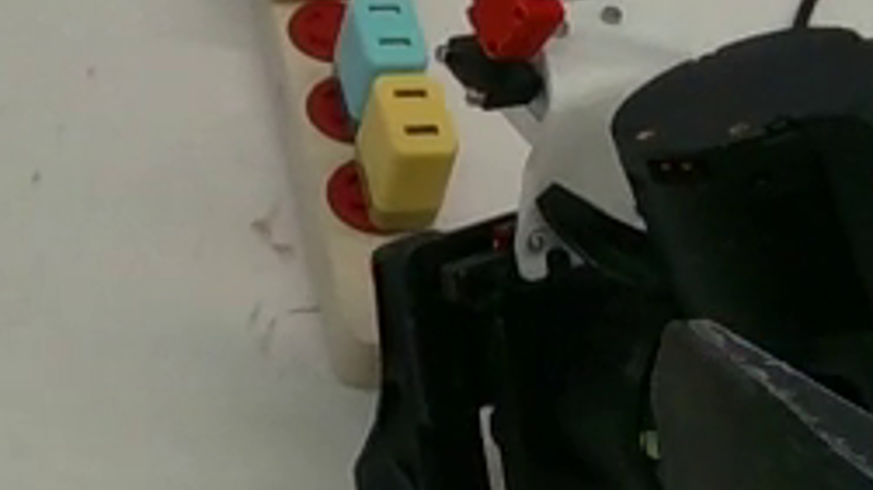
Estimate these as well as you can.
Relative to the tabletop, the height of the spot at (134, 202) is 0.0 cm.
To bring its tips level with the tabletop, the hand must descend 29.9 cm.
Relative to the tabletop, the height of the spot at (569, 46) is 18.3 cm.
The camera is 42.5 cm above the tabletop.
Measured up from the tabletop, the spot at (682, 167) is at 22.8 cm.
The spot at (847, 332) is 21.6 cm above the tabletop.
